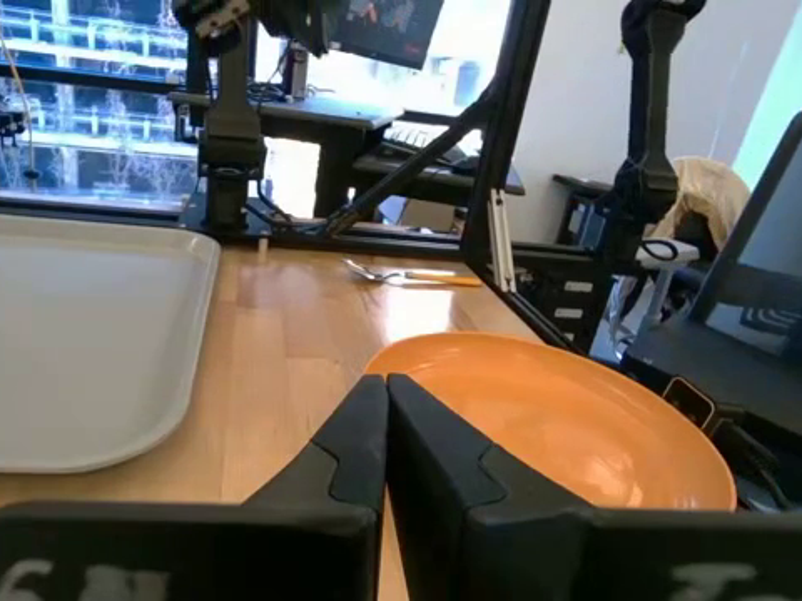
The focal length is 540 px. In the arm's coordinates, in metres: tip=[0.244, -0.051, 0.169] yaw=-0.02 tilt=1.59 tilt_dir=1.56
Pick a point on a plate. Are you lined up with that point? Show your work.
Plate: at (568, 416)
Going straight down, the gripper lands: below the picture
Gap right in the picture ≈ 0.197 m
Gap up in the picture ≈ 0.274 m
Picture right, in the arm's axes = (cos(yaw), sin(yaw)) = (cos(-0.02), sin(-0.02)) = (1.000, -0.020)
Picture up, in the arm's axes = (-sin(yaw), cos(yaw)) = (0.020, 1.000)
Move = gap right × picture right + gap up × picture up = 0.197 × (1.000, -0.020) + 0.274 × (0.020, 1.000) = (0.202, 0.270) m
New position = tip + move = (0.244, -0.051) + (0.202, 0.270) = (0.446, 0.219) m
Distance to move = √(0.202² + 0.270²) = 0.337 m
Lined up (within 0.02 m)? 0.337 ≥ 0.02, so no
